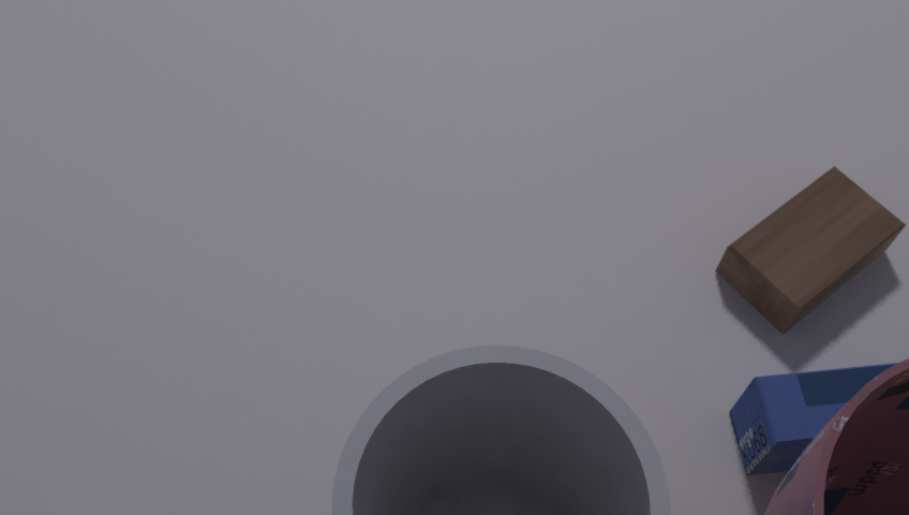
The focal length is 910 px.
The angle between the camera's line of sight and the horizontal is 59 deg.
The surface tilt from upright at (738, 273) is 0 deg.
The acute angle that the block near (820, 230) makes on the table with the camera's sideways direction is 38 deg.
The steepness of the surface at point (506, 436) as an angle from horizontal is 87 deg.
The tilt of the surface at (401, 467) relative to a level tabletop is 88 deg.
